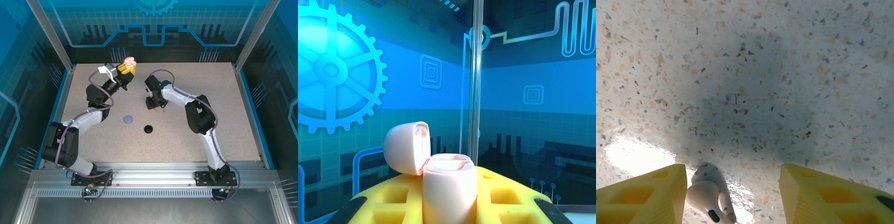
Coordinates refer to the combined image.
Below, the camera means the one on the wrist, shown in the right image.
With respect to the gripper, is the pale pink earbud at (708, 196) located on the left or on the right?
Left
